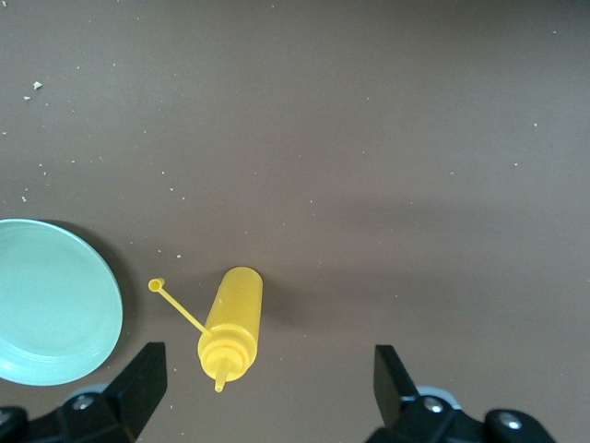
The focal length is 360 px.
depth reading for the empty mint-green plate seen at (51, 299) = 41 cm
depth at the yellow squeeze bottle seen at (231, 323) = 29 cm
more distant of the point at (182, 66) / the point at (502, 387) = the point at (502, 387)
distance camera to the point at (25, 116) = 37 cm
